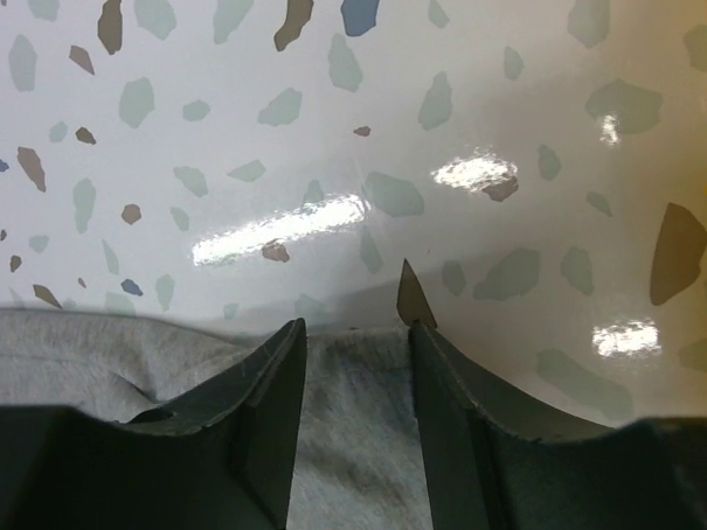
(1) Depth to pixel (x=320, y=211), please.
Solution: Pixel (x=320, y=211) sits about 6.1 inches away.
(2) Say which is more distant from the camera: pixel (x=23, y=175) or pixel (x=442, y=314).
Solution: Pixel (x=23, y=175), it's more distant.
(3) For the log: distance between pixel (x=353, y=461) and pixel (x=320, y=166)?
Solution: I'd say 4.2 inches.
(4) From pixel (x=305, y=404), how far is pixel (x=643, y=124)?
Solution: Just about 5.4 inches.
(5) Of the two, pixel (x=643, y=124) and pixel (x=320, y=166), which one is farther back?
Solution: Pixel (x=320, y=166) is farther.
